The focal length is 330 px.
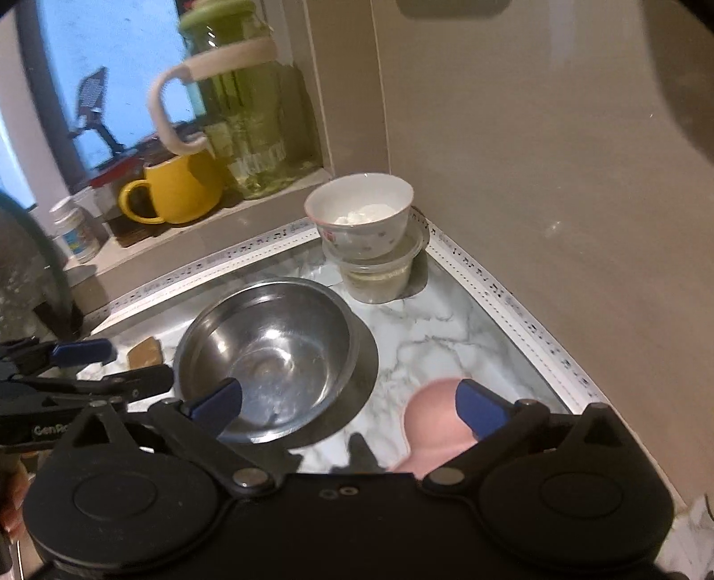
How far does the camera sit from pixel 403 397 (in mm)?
312

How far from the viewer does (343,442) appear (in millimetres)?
288

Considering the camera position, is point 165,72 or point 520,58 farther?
point 165,72

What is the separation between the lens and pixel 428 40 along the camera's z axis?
0.735ft

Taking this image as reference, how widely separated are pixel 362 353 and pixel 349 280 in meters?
0.089

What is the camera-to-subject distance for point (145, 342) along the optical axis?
1.269 feet

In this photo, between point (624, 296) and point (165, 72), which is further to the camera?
point (165, 72)

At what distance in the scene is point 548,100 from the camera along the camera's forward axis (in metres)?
0.157

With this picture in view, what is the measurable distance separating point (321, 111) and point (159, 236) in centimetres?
24.7

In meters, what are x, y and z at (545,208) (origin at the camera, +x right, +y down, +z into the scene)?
(0.142, -0.070, 0.207)

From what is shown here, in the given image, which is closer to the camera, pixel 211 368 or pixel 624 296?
pixel 624 296

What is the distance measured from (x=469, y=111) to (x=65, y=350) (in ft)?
1.184

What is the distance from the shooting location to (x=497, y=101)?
199 millimetres

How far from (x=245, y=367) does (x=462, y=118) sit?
13.29 inches

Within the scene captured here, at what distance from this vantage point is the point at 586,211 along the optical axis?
0.562 feet

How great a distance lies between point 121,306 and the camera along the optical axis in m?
0.370

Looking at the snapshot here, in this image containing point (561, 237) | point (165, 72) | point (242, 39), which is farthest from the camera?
point (242, 39)

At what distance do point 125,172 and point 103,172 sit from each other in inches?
1.14

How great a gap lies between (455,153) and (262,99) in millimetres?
217

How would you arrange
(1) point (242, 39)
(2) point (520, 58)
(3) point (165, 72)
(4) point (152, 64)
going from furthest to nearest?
(4) point (152, 64), (1) point (242, 39), (3) point (165, 72), (2) point (520, 58)

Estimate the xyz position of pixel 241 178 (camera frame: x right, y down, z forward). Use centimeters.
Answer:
(-12.6, -14.5, 35.1)

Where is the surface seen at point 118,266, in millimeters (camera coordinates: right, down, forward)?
(-289, -47, 340)

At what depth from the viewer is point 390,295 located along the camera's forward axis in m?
0.396
